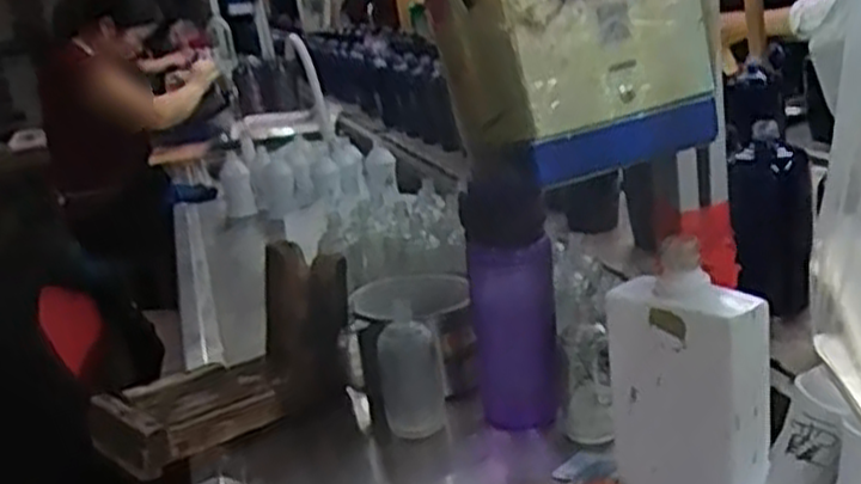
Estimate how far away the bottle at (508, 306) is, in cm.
78.0
